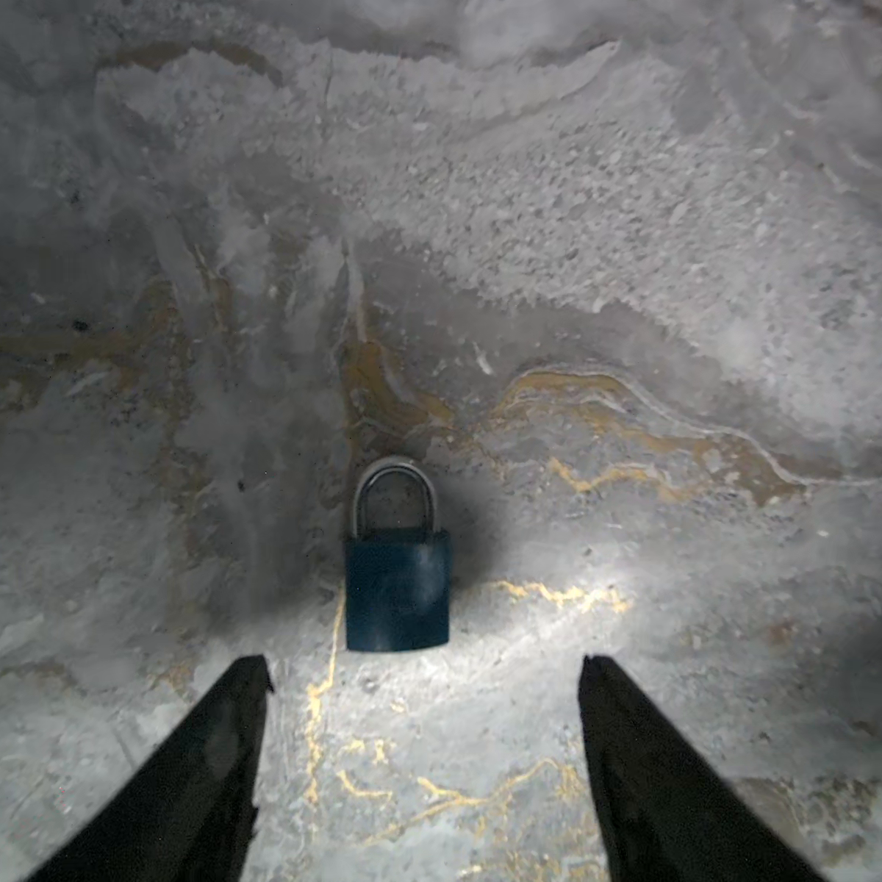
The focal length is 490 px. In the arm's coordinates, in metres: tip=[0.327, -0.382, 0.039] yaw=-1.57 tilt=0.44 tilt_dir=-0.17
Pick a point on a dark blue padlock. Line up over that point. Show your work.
Dark blue padlock: at (402, 558)
Spot straight below the gripper: (415, 647)
Error right in the image ~ -0.003 m
Error up in the image ~ 0.020 m
Image right, in the arm's axes = (cos(yaw), sin(yaw)) = (cos(-1.57), sin(-1.57)) = (0.001, -1.000)
Image up, in the arm's axes = (-sin(yaw), cos(yaw)) = (1.000, 0.001)
Move = error right * image right + error up * image up = -0.003 * (0.001, -1.000) + 0.020 * (1.000, 0.001) = (0.020, 0.003) m
New position = tip + move = (0.327, -0.382) + (0.020, 0.003) = (0.347, -0.379) m
Distance to move = sqrt(0.020**2 + 0.003**2) = 0.02022 m
Lined up already (within 0.02 m)? 0.02022 >= 0.02, so no
